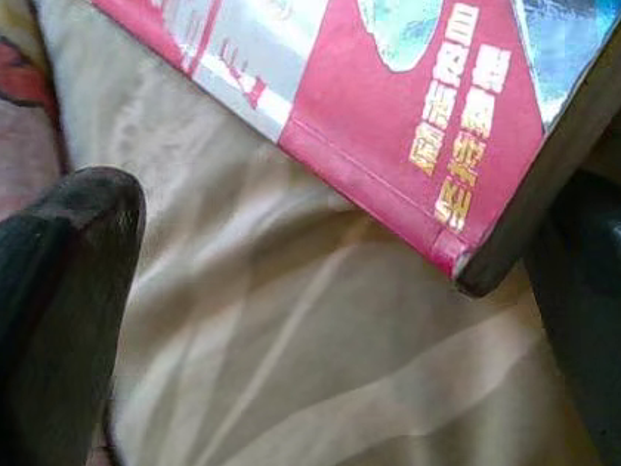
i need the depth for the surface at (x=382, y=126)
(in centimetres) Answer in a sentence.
In camera coordinates, the surface at (x=382, y=126) has a depth of 10.2 centimetres.
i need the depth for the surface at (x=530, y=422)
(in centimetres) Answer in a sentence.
In camera coordinates, the surface at (x=530, y=422) has a depth of 10.6 centimetres.
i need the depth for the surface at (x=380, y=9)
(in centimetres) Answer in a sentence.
In camera coordinates, the surface at (x=380, y=9) has a depth of 10.3 centimetres.
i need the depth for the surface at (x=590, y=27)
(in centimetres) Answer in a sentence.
In camera coordinates, the surface at (x=590, y=27) has a depth of 7.3 centimetres.
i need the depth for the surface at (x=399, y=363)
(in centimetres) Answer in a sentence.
In camera coordinates, the surface at (x=399, y=363) has a depth of 11.7 centimetres.
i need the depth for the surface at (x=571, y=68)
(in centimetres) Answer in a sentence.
In camera coordinates, the surface at (x=571, y=68) has a depth of 7.4 centimetres.
